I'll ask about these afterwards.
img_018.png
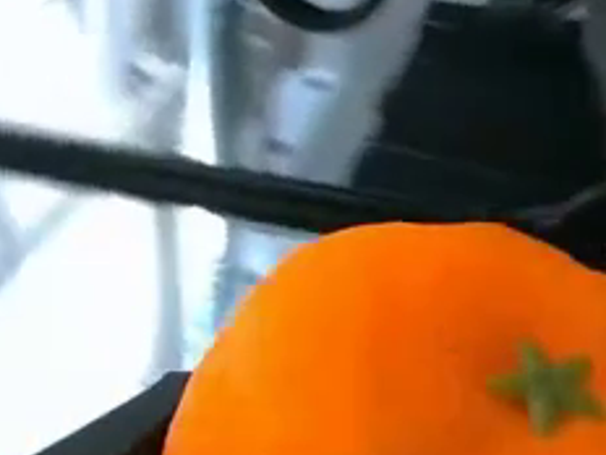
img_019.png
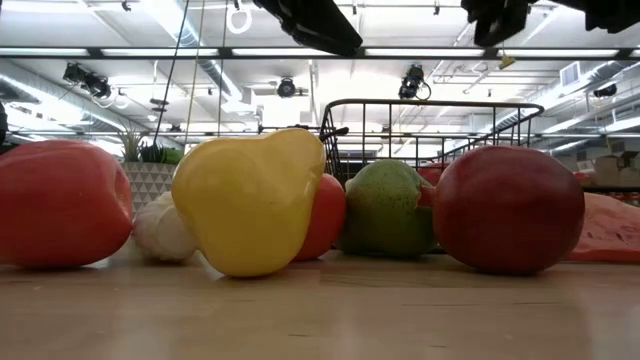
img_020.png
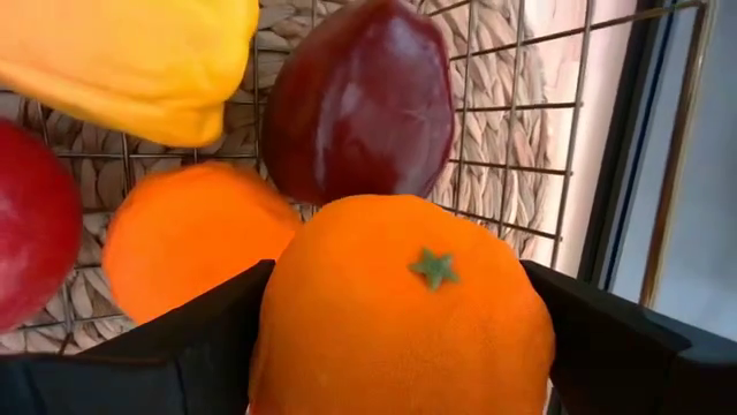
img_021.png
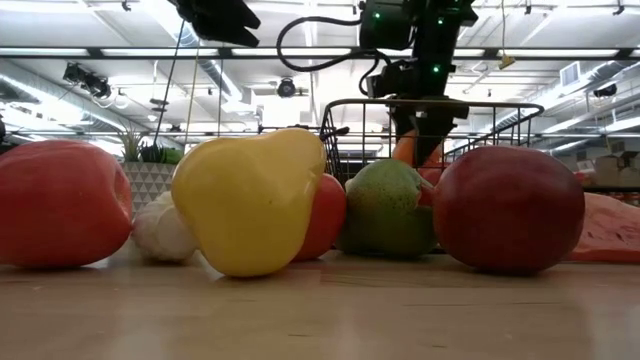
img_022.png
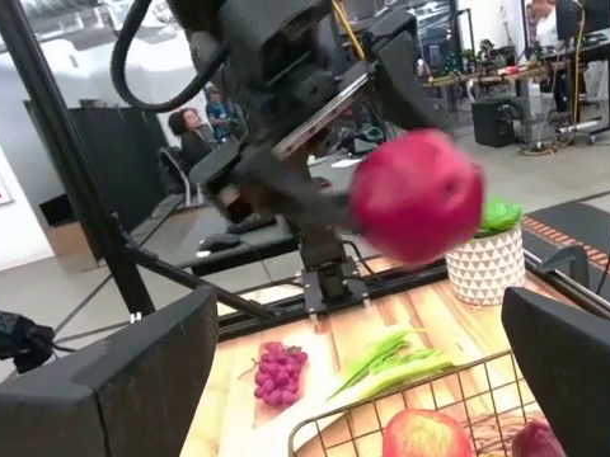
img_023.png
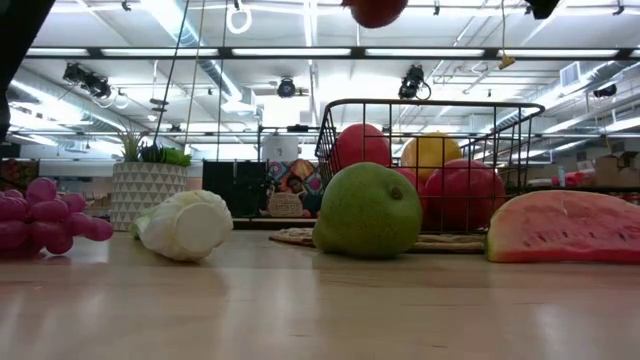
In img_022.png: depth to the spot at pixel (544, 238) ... 2.46 m
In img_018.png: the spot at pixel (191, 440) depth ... 0.08 m
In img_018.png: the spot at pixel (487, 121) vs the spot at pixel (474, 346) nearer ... the spot at pixel (474, 346)
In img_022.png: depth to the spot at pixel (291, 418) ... 0.51 m
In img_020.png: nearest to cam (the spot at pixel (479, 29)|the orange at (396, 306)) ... the orange at (396, 306)
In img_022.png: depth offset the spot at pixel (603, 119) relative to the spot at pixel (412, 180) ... 3.91 m
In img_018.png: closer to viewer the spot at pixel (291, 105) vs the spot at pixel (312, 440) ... the spot at pixel (312, 440)
